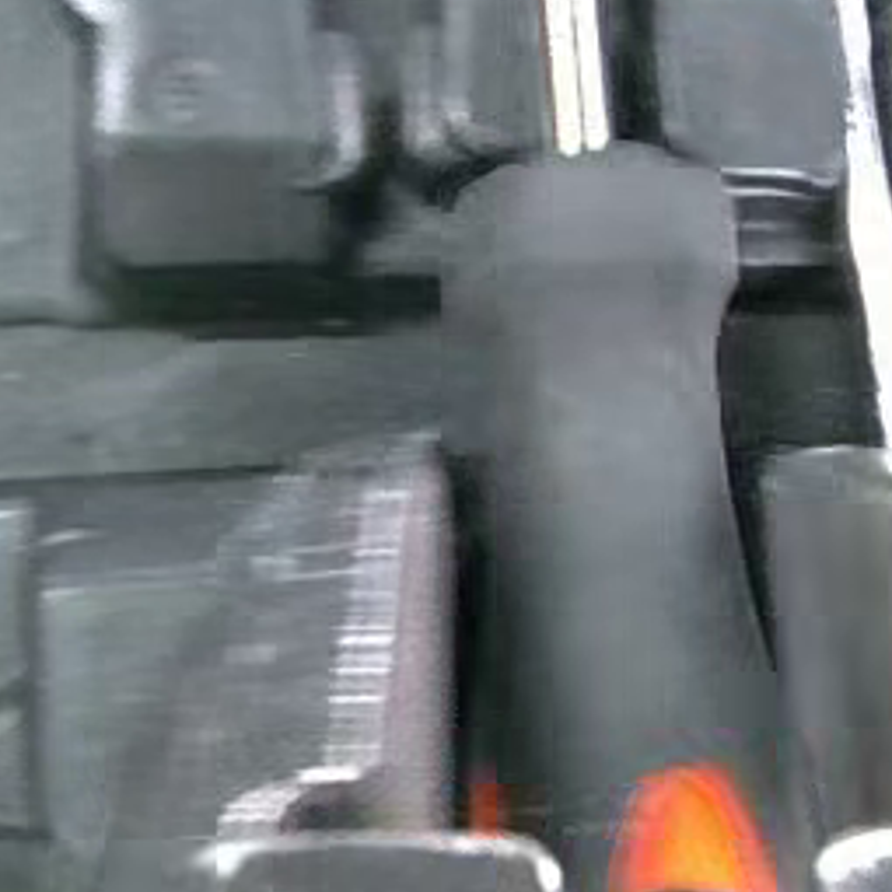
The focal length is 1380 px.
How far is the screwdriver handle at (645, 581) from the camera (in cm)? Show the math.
Real size ≈ 1.8 cm
Endpoints: (483, 602), (747, 569)
Size in pixels = √((747 − 483)² + (602 − 569)²) = 266 px
Depth = focal length × real size / size in pixels = 1380 × 1.8 / 266 = 9.3 cm
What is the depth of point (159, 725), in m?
0.067
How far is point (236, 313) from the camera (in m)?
0.124
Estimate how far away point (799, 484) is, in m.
0.098
